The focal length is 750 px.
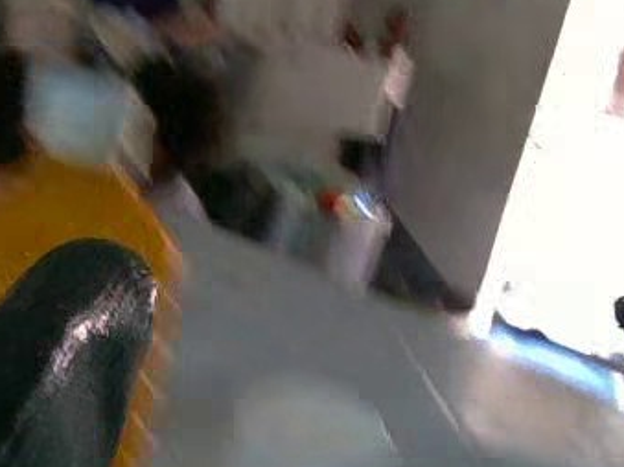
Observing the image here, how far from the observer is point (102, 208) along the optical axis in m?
0.23

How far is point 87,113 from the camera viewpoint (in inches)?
8.68

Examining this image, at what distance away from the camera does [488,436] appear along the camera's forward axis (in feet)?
1.64

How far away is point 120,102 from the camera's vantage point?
22.7 cm

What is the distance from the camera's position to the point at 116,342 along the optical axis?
85 mm

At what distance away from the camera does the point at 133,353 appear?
0.298 feet

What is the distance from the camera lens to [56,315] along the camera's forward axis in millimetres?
76

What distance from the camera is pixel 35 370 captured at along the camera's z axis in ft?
0.23

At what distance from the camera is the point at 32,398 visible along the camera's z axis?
0.07 metres
